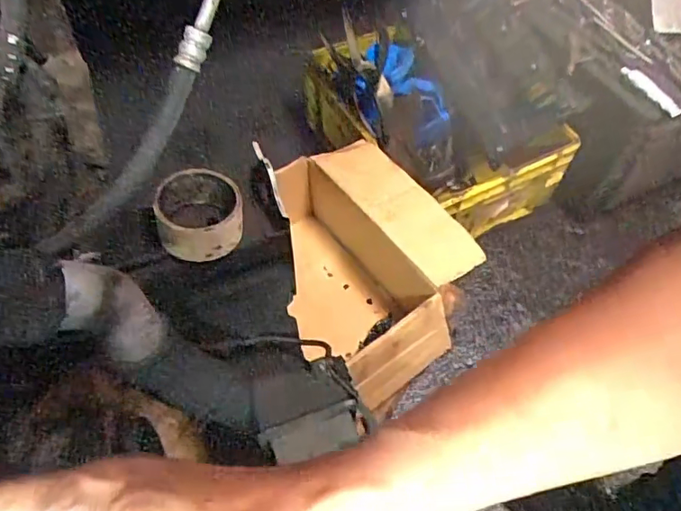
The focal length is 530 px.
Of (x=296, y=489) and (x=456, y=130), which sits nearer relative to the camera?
(x=296, y=489)

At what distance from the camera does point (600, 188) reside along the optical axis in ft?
4.23

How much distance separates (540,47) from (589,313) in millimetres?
1302

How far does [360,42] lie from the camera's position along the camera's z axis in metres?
1.38

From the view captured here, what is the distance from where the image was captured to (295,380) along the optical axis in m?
0.60

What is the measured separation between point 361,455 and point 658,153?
123.8 cm

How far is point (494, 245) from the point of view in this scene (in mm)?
1252

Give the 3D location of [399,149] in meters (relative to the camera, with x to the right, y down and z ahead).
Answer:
(0.138, -0.248, 1.241)

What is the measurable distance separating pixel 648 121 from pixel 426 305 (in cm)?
68.2

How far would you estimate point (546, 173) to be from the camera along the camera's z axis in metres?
1.18

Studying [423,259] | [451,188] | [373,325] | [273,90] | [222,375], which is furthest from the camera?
[451,188]

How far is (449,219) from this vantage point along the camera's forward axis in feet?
3.48

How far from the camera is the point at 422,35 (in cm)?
142.1

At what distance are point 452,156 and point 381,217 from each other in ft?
1.28

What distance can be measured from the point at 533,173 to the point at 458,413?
3.315 feet

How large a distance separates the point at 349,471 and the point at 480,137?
1.19 m

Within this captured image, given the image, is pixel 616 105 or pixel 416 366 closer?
pixel 416 366

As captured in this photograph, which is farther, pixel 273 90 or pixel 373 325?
pixel 273 90

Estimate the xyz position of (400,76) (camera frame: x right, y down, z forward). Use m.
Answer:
(0.149, -0.448, 1.323)

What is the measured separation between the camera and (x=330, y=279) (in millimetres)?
1128

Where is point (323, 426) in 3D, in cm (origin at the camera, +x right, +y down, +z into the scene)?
(-1.8, 18.8, 58.1)

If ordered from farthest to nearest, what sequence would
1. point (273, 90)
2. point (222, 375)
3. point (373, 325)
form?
point (273, 90) → point (373, 325) → point (222, 375)

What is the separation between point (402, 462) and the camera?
0.732 ft
